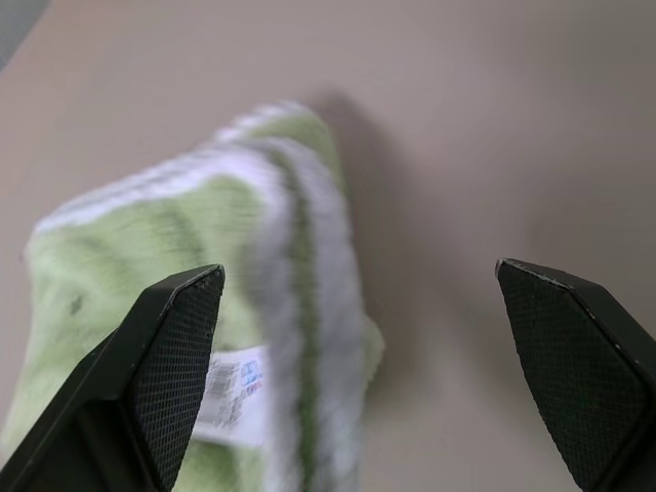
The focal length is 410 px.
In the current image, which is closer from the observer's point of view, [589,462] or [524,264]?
[589,462]

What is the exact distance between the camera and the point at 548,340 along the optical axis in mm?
79

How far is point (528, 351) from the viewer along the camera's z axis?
8.7 cm

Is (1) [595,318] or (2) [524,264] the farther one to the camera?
(2) [524,264]

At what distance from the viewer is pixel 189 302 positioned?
0.259ft

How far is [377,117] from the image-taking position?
0.154 m

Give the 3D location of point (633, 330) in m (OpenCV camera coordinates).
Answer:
(0.050, 0.014, 0.064)

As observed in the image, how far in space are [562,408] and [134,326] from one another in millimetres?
78

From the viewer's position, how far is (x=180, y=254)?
0.402ft

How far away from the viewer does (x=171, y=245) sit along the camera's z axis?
0.127 m

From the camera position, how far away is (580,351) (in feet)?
0.226

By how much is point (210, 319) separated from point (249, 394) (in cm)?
3.1

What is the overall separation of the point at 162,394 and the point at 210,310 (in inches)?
1.10

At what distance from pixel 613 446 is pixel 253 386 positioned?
0.081 meters

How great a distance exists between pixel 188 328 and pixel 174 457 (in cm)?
2.3

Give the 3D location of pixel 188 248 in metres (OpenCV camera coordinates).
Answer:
(-0.041, 0.001, 0.123)

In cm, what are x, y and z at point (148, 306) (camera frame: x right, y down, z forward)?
(-3.1, 1.1, 7.1)

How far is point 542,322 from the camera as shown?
8.1 cm

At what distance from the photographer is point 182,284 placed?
0.261ft

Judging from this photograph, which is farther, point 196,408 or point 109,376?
point 196,408

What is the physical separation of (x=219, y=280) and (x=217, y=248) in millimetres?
22
